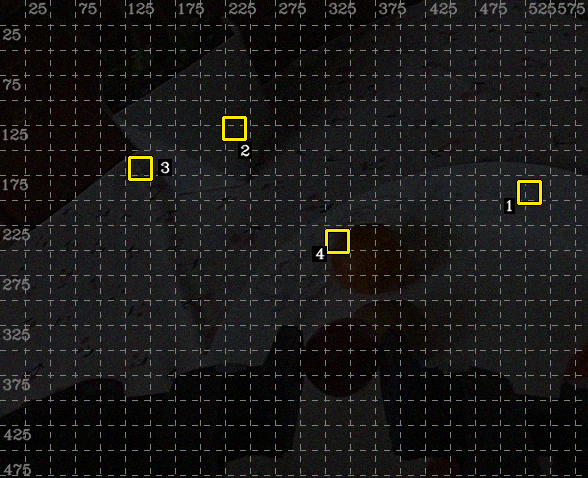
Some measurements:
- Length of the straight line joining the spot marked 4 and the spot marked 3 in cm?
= 22.8
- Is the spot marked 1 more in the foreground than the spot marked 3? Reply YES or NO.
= YES
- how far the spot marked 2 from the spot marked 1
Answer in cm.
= 17.8
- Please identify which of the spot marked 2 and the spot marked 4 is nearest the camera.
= spot marked 4
